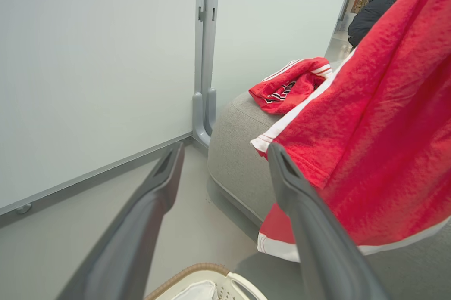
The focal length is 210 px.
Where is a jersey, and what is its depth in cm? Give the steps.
Position in the image: (289, 82)
Edge pixels: (259, 106), (327, 60)
Size in the image = √((327 - 259)² + (106 - 60)²) = 82 px
Real size ≈ 16.3 cm
Depth = focal length × real size / size in the image = 210 × 16.3 / 82 = 41.7 cm
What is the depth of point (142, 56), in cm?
57.0
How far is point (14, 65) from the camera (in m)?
0.403
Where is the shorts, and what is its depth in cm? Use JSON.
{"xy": [379, 150], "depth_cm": 21.3}
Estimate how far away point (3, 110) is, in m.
0.426
